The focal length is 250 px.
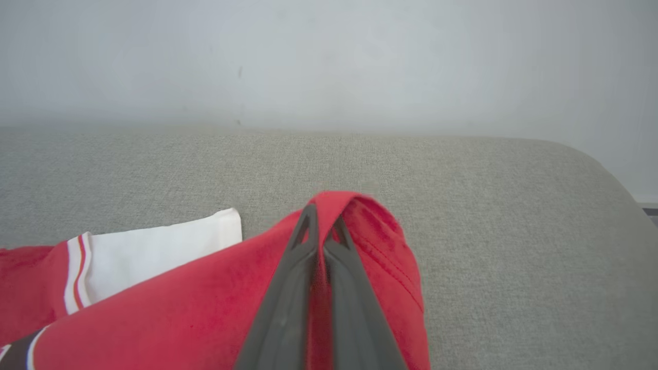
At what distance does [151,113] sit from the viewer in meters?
0.457

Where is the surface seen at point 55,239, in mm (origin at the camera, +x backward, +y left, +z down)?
(-207, 241, 32)

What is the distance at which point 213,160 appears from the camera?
0.904 ft

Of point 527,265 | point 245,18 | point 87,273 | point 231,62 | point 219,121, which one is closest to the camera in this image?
point 87,273

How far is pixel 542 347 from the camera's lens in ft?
0.541

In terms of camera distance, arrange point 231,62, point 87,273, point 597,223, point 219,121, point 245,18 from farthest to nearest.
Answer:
point 219,121 → point 231,62 → point 245,18 → point 597,223 → point 87,273

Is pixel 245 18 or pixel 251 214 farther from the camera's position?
pixel 245 18

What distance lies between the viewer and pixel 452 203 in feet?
0.779

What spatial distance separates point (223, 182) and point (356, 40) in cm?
27.4

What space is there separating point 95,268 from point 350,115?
0.397 metres

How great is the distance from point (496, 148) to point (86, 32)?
59.8 cm

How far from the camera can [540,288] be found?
0.189 meters

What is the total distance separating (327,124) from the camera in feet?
1.519

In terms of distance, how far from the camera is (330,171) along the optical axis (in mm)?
263

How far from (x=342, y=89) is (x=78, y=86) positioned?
1.511ft

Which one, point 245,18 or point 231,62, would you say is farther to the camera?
point 231,62

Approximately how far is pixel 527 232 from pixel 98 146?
469 mm

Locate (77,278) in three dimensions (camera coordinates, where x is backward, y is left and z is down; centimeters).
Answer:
(-17.5, 18.5, 5.5)

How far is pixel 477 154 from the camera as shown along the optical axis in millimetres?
289

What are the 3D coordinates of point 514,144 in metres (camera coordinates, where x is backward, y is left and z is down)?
(-0.312, -0.233, -0.074)

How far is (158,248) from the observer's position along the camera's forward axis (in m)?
0.197

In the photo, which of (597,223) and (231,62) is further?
(231,62)

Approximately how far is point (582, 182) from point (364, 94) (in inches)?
12.19
